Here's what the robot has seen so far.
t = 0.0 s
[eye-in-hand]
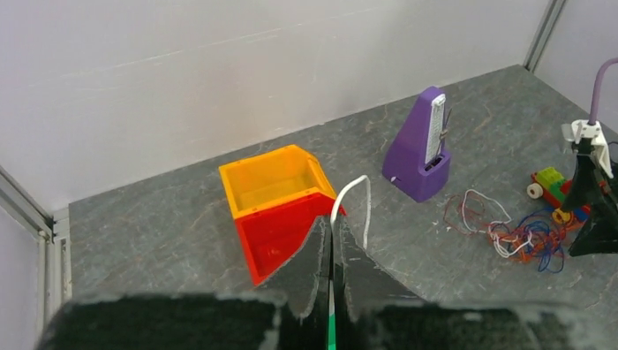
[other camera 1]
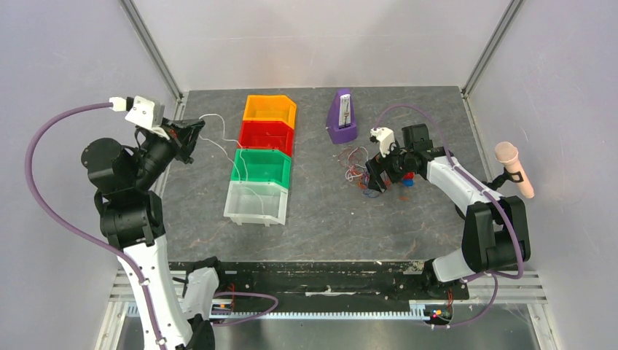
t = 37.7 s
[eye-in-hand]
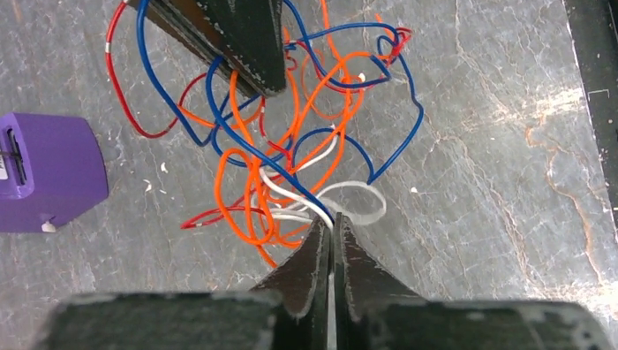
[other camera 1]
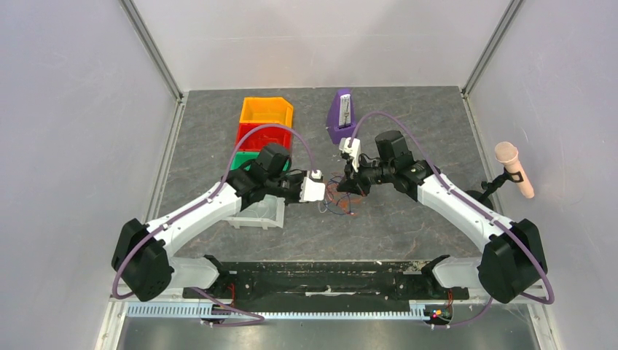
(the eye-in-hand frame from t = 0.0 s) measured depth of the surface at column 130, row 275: 63 cm
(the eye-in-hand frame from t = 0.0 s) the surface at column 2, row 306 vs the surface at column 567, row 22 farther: the surface at column 567, row 22
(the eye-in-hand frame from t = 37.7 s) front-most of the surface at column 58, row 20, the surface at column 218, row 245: the surface at column 218, row 245
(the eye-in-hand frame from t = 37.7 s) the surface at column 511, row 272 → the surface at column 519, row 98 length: 12 cm
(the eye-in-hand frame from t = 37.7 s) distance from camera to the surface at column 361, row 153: 30 cm
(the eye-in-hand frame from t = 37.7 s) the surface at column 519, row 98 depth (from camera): 26 cm
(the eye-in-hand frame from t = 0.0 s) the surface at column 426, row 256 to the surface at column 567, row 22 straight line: 71 cm
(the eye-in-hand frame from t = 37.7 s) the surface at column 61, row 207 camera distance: 38 cm
